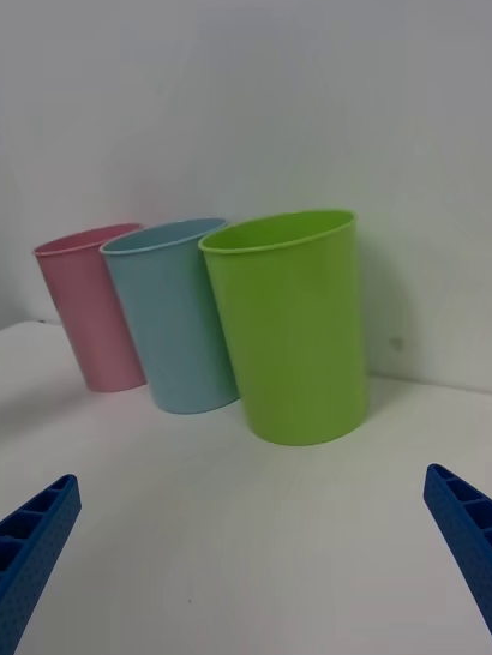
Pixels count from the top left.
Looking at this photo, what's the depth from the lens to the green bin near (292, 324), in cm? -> Estimated at 45.1 centimetres.
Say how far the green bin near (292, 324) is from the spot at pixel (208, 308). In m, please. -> It's about 0.141 metres.
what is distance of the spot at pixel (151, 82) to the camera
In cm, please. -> Maybe 64.0 centimetres.
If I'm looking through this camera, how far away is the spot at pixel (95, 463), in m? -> 0.547 metres, roughly.
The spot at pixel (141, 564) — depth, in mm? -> It's roughly 398 millimetres from the lens.
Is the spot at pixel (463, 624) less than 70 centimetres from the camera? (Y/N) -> Y
